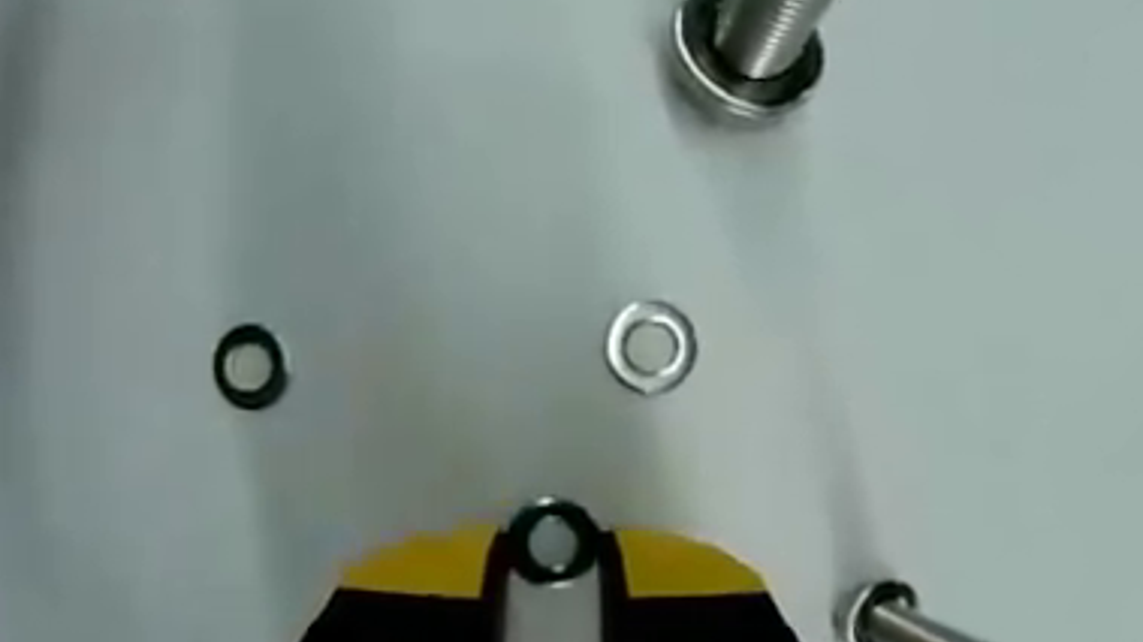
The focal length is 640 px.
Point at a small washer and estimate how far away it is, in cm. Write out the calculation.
Location: (643, 378)
Opposite edges: (651, 302), (651, 393)
Span in the image = 393 − 302 = 91 px
Actual span ≈ 1.9 cm
Depth = focal length × actual span ÷ span in the image = 640 × 1.9 ÷ 91 = 13.4 cm
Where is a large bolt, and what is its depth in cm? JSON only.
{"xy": [746, 31], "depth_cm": 11.8}
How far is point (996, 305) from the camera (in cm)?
13.1
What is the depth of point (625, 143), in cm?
14.3
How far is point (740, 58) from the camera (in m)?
0.125
